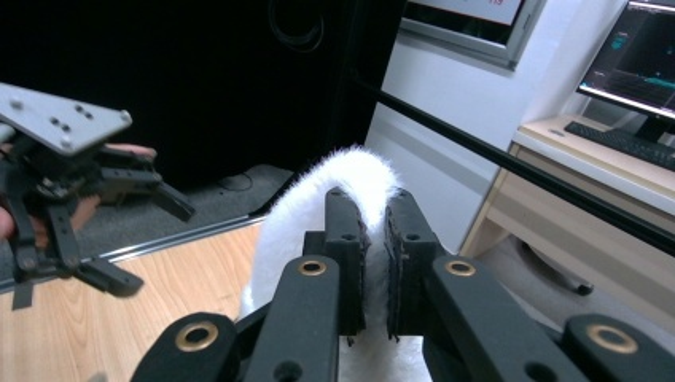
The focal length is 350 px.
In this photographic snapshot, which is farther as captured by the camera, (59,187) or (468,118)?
(468,118)

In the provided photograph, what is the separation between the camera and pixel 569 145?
119.1 centimetres

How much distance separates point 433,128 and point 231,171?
1037mm

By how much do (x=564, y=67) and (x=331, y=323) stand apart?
1520 mm

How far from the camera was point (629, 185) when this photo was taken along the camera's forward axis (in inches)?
41.96

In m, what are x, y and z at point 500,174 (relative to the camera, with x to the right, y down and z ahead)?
(0.666, -0.066, 1.403)

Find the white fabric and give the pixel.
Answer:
(351, 171)

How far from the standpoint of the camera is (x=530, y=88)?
1210mm

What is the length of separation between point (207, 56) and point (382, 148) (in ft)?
3.096

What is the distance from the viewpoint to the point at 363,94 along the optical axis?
1450 millimetres

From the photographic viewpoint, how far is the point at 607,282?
1210 millimetres

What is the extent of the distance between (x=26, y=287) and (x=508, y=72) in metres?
1.435

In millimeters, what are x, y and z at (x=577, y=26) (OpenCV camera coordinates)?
(790, -541, 1128)

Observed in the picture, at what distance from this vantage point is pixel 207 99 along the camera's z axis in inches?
57.10

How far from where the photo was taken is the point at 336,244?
0.079 m

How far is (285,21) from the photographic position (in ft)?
4.695

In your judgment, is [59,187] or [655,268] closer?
[59,187]

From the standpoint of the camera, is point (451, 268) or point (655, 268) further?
point (655, 268)
